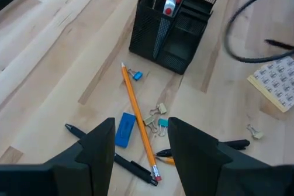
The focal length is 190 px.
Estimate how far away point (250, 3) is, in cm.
41.9
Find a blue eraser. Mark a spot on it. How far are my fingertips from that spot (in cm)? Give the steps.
Where the fingertips would meet: at (142, 125), depth ≈ 11.0 cm
Blue eraser: at (126, 129), depth ≈ 27.0 cm
Forward = object depth − fingertip depth = 27.0 − 11.0 = 16.0 cm
Right of the fingertips ≈ -0.8 cm
Down from the fingertips ≈ 3.4 cm
Total distance = √(forward² + right² + down²) = √(16.0² + (-0.8)² + 3.4²) = 16.4 cm
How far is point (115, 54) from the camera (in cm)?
33.5
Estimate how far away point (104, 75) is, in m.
0.314
